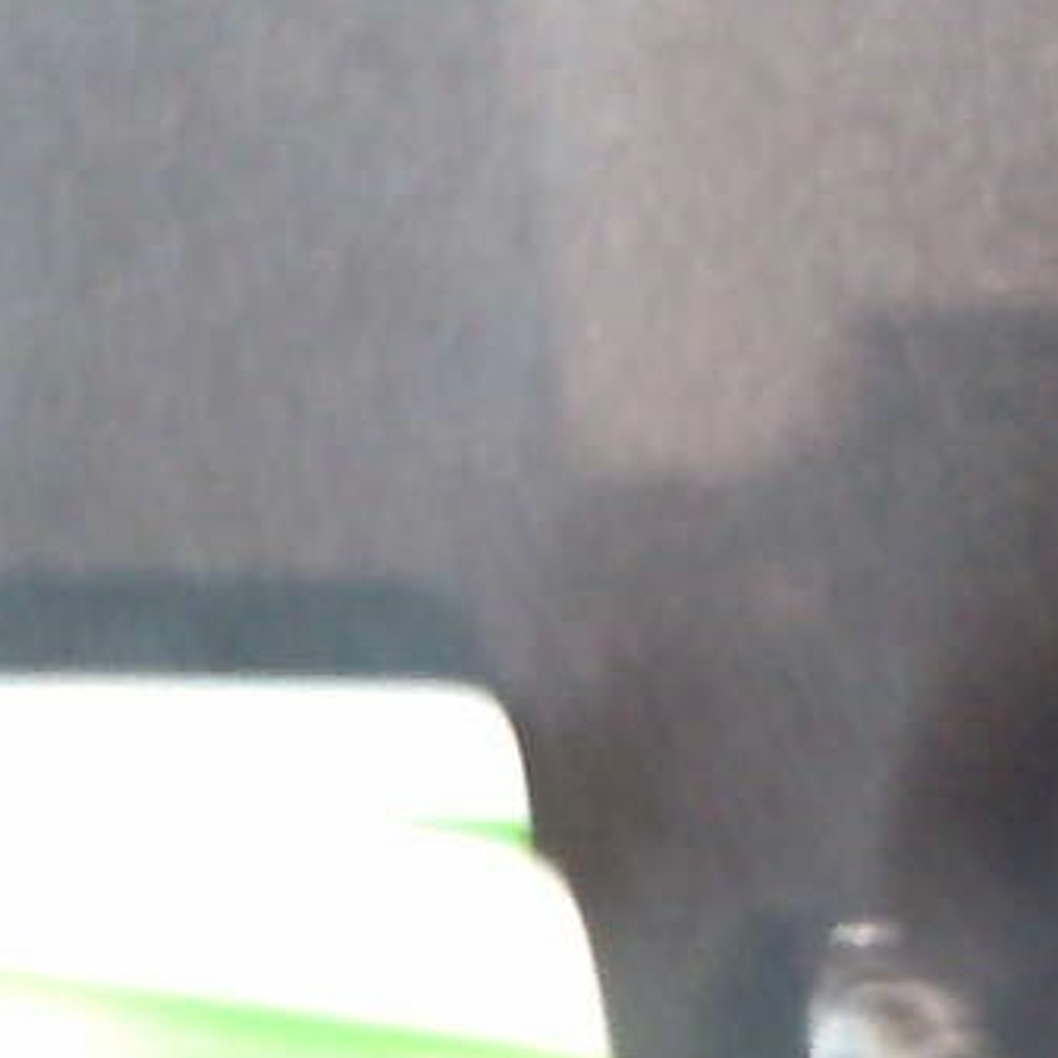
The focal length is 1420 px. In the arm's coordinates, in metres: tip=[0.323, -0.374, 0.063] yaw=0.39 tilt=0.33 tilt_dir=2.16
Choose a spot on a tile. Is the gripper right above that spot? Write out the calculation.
Tile: at (171, 955)
Where the gripper would land: (316, 846)
Offset right in the picture: about -0.002 m
Offset up in the picture: about 0.014 m (as if seen from straight overhead; perspective puts the point's pixel below the landing spot)
Picture right, in the arm's axes = (cos(yaw), sin(yaw)) = (cos(0.39), sin(0.39)) = (0.925, 0.380)
Picture up, in the arm's axes = (-sin(yaw), cos(yaw)) = (-0.380, 0.925)
Move = offset right * picture right + offset up * picture up = -0.002 * (0.925, 0.380) + 0.014 * (-0.380, 0.925) = (-0.007, 0.012) m
Goal = tip + move = (0.323, -0.374) + (-0.007, 0.012) = (0.316, -0.362) m
Length of the move = sqrt((-0.007)^2 + 0.012^2) = 0.014 m
Lined up (within 0.02 m)? 0.014 < 0.02, so yes
